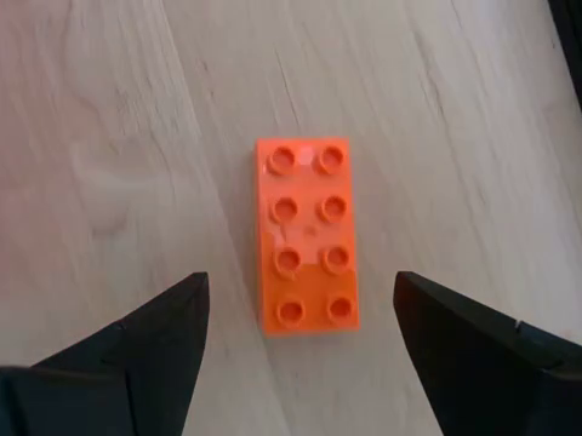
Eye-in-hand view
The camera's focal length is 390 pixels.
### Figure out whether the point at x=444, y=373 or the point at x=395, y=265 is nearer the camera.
Pretty sure it's the point at x=444, y=373.

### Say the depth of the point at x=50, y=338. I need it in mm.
It's roughly 121 mm from the lens.

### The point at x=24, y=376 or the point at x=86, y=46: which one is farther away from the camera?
The point at x=86, y=46 is more distant.

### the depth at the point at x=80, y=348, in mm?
Approximately 61 mm.

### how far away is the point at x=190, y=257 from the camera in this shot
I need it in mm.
133 mm.

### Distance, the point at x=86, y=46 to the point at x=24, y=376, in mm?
Around 129 mm.

